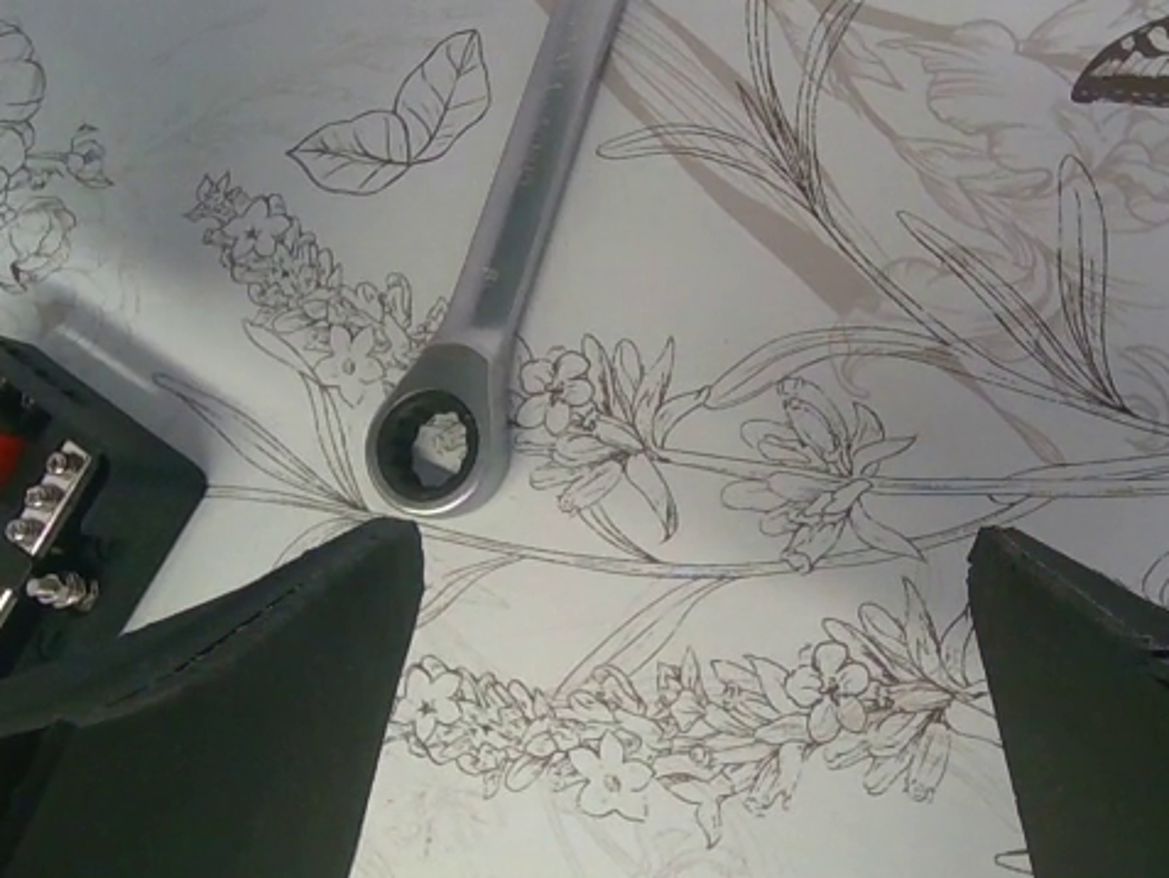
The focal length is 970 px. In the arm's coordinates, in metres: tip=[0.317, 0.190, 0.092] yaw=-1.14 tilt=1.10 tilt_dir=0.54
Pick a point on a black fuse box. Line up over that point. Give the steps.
Black fuse box: pixel (55, 503)
Going straight down, the gripper lands at: (761, 579)
Gap right in the picture ≈ -0.180 m
Gap up in the picture ≈ 0.020 m
Picture right, in the arm's axes = (cos(yaw), sin(yaw)) = (cos(-1.14), sin(-1.14)) = (0.418, -0.909)
Picture up, in the arm's axes = (-sin(yaw), cos(yaw)) = (0.909, 0.418)
Move = gap right × picture right + gap up × picture up = -0.180 × (0.418, -0.909) + 0.020 × (0.909, 0.418) = (-0.057, 0.172) m
New position = tip + move = (0.317, 0.190) + (-0.057, 0.172) = (0.260, 0.362) m
Length of the move = √((-0.057)² + 0.172²) = 0.181 m
Lined up already (within 0.02 m)? 0.181 ≥ 0.02, so no
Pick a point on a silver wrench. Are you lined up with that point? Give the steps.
Silver wrench: pixel (437, 454)
Going straight down, the gripper lands at: (761, 579)
Gap right in the picture ≈ -0.086 m
Gap up in the picture ≈ 0.033 m
Picture right, in the arm's axes = (cos(yaw), sin(yaw)) = (cos(-1.14), sin(-1.14)) = (0.418, -0.909)
Picture up, in the arm's axes = (-sin(yaw), cos(yaw)) = (0.909, 0.418)
Move = gap right × picture right + gap up × picture up = -0.086 × (0.418, -0.909) + 0.033 × (0.909, 0.418) = (-0.006, 0.092) m
New position = tip + move = (0.317, 0.190) + (-0.006, 0.092) = (0.311, 0.282) m
Length of the move = √((-0.006)² + 0.092²) = 0.092 m
Lined up (within 0.02 m)? 0.092 ≥ 0.02, so no
